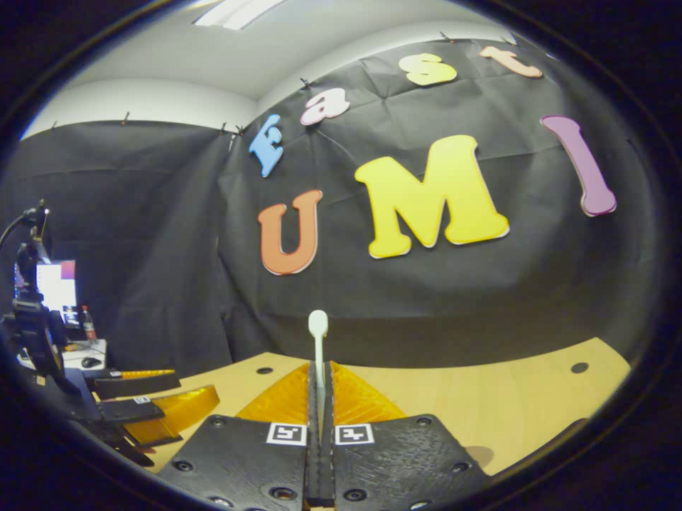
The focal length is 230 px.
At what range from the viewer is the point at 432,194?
1.732 ft

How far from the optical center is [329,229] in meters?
0.714

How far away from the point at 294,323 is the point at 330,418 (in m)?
0.726

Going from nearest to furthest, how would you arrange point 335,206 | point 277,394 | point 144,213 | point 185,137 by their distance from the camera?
point 277,394, point 335,206, point 144,213, point 185,137

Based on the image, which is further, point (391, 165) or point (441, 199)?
point (391, 165)

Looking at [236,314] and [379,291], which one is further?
[236,314]

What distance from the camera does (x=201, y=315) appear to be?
0.940 m

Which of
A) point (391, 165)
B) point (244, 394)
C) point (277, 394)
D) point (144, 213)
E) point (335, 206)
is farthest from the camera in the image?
point (144, 213)

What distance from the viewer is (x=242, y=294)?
0.958 m

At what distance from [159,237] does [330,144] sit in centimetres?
97.8

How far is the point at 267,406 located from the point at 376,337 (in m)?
0.533

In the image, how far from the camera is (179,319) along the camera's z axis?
0.853m

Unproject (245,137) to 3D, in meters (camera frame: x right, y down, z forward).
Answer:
(-0.573, -0.840, 1.145)

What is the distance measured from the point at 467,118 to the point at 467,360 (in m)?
0.727

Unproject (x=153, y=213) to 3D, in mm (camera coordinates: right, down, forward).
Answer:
(-998, -272, 895)

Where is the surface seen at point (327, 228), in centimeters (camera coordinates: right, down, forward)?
(-4.1, -9.9, 71.9)

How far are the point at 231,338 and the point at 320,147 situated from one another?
1092mm

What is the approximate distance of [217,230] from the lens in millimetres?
1136

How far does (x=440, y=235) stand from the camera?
1.674 ft

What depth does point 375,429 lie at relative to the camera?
0.061 metres

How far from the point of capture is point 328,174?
2.439 feet

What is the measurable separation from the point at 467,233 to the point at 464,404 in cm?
41.7

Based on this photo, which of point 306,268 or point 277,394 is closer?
point 277,394
